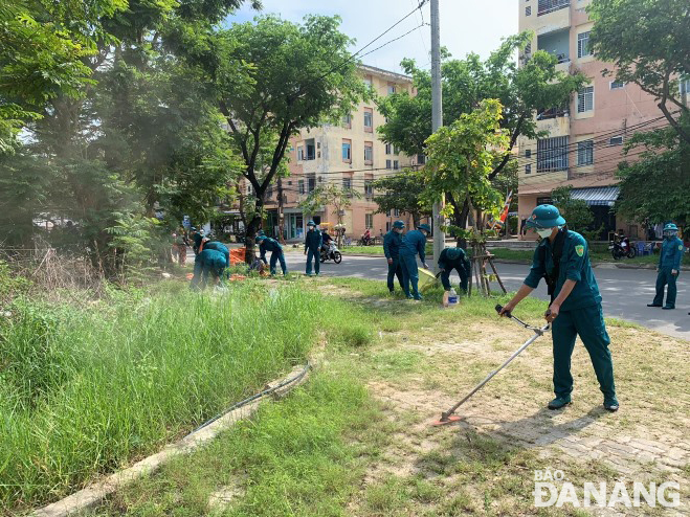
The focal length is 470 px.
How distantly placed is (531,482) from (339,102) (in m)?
16.6

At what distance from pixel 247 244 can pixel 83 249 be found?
8606mm

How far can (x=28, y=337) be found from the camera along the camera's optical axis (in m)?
4.04

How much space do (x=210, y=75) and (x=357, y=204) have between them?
97.2ft

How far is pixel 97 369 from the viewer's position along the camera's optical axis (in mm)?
3578

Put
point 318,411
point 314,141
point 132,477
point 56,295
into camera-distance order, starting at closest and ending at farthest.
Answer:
point 132,477
point 318,411
point 56,295
point 314,141

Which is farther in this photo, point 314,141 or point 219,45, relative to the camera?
point 314,141

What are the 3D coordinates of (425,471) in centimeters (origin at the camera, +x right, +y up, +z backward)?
(50, -133, -297)

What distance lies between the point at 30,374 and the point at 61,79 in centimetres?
299

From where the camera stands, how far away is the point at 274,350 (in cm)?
461

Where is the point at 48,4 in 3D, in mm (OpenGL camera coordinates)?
(-2995, 2567, -4789)

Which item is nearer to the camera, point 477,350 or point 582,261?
point 582,261

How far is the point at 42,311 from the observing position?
4352 millimetres

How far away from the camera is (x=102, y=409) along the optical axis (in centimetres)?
307

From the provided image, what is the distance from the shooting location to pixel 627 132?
2408 centimetres

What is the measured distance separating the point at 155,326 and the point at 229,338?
71 centimetres

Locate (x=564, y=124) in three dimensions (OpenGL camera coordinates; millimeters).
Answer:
(12251, 7499, -26435)

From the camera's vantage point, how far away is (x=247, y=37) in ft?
50.4

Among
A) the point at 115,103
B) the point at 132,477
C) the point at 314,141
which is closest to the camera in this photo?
the point at 132,477

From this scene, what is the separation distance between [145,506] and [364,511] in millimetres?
1184

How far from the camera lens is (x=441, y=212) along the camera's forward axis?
9612 mm

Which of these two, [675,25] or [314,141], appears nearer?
[675,25]

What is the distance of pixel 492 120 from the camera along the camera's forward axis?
28.4 ft
